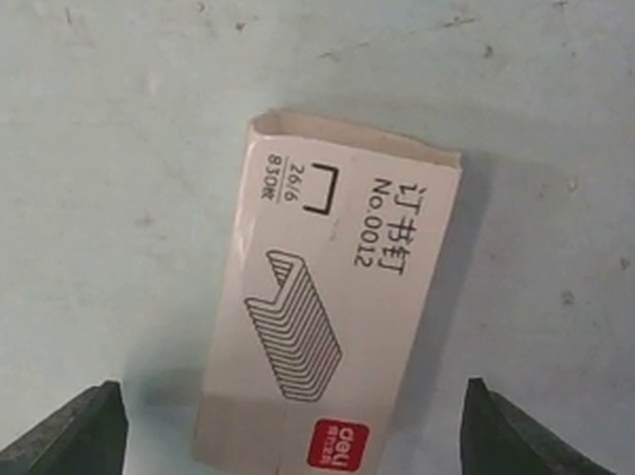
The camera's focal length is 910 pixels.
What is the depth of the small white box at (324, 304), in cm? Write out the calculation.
Real span: about 2.9 cm
Endpoints: (225, 284), (417, 323)
Span in pixels = sqrt((417 - 225)^2 + (323 - 284)^2) = 196 px
Distance from the camera = focal length * real span / span in pixels = 910 * 2.9 / 196 = 13.5 cm
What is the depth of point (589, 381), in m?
0.158
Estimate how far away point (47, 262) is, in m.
0.149
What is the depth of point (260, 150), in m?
0.127
